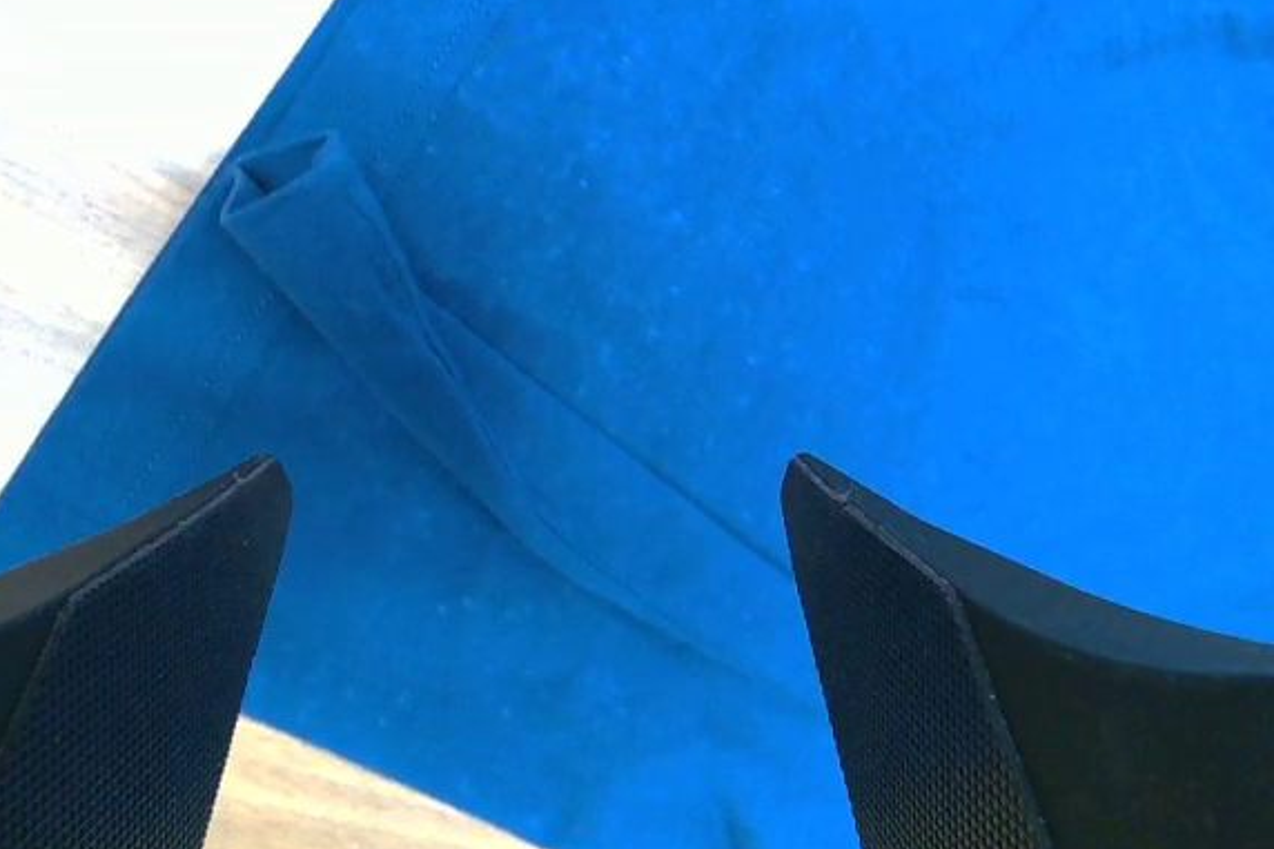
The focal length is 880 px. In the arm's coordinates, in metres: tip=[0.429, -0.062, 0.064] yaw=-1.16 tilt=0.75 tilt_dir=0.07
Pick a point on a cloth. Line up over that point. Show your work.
Cloth: pixel (698, 154)
Spot straight below the gripper: (481, 421)
Gap right in the image: about 0.051 m
Gap up in the image: about 0.057 m
Image right, in the arm's axes = (cos(yaw), sin(yaw)) = (cos(-1.16), sin(-1.16)) = (0.399, -0.917)
Image up, in the arm's axes = (-sin(yaw), cos(yaw)) = (0.917, 0.399)
Move = gap right * image right + gap up * image up = 0.051 * (0.399, -0.917) + 0.057 * (0.917, 0.399) = (0.073, -0.024) m
Goal = tip + move = (0.429, -0.062) + (0.073, -0.024) = (0.502, -0.086) m
Length of the move = sqrt(0.073^2 + (-0.024)^2) = 0.077 m
Lined up already (within 0.02 m)? 0.077 >= 0.02, so no
